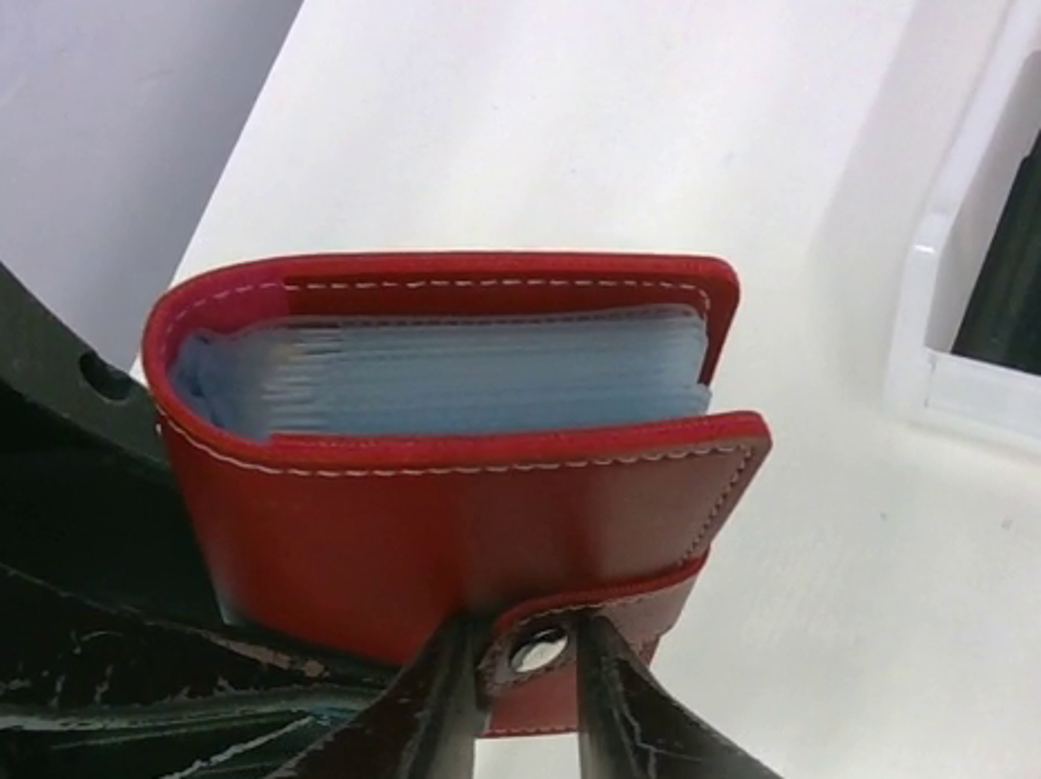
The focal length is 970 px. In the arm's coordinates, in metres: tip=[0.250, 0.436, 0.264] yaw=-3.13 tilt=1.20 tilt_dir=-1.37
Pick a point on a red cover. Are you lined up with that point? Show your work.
Red cover: at (371, 534)
Spot straight below the gripper: (820, 728)
Offset right in the picture ≈ -0.001 m
Offset up in the picture ≈ 0.006 m
Picture right, in the arm's axes = (cos(yaw), sin(yaw)) = (cos(-3.13), sin(-3.13)) = (-1.000, -0.012)
Picture up, in the arm's axes = (-sin(yaw), cos(yaw)) = (0.012, -1.000)
Move = offset right * picture right + offset up * picture up = -0.001 * (-1.000, -0.012) + 0.006 * (0.012, -1.000) = (0.001, -0.006) m
Goal = tip + move = (0.250, 0.436) + (0.001, -0.006) = (0.251, 0.430) m
Distance to move = sqrt(0.001^2 + (-0.006)^2) = 0.006 m
Lined up (within 0.02 m)? 0.006 < 0.02, so yes
